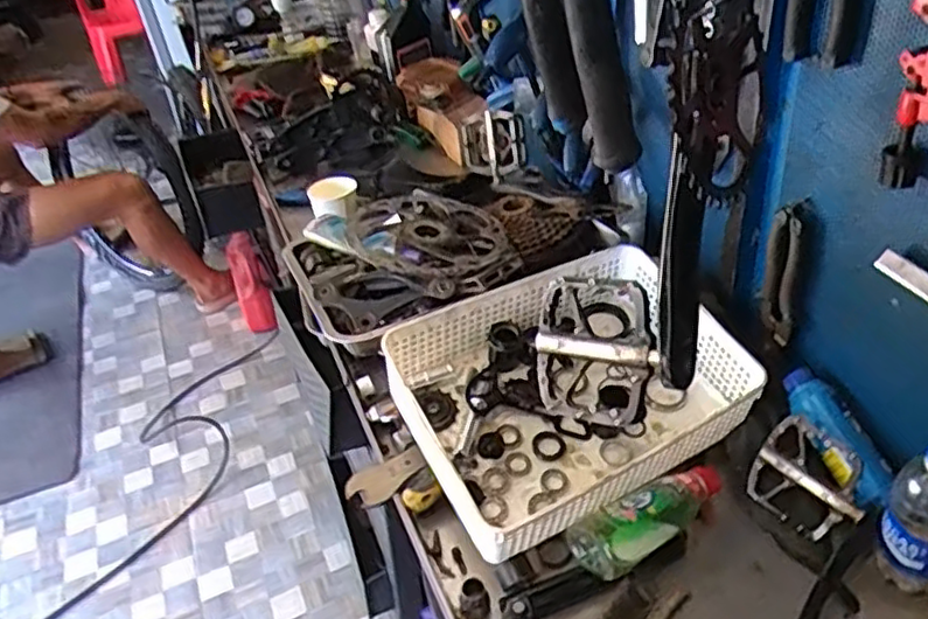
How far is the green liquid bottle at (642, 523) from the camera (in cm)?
70.2
